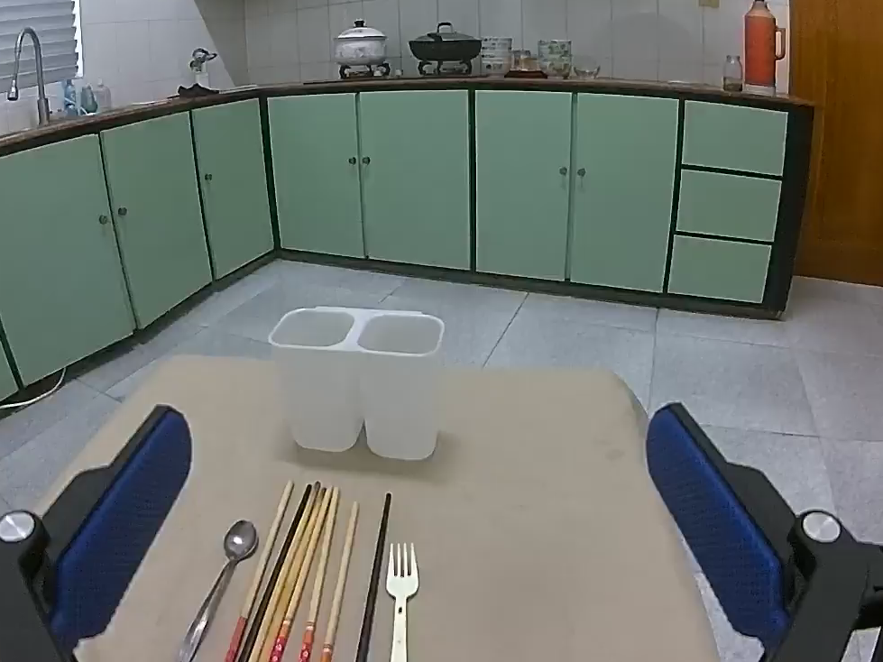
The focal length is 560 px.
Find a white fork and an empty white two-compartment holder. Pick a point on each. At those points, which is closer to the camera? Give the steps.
White fork: pixel (400, 623), depth: about 32.3 cm
Empty white two-compartment holder: pixel (360, 380), depth: about 47.2 cm
Depths: 32.3 < 47.2
Closer: white fork
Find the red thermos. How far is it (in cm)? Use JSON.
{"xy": [764, 43], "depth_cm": 156.1}
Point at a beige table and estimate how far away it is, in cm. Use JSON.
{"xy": [509, 661], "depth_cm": 28.9}
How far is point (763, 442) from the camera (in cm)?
114.2
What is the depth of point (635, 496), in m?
0.43
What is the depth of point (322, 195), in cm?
230.4
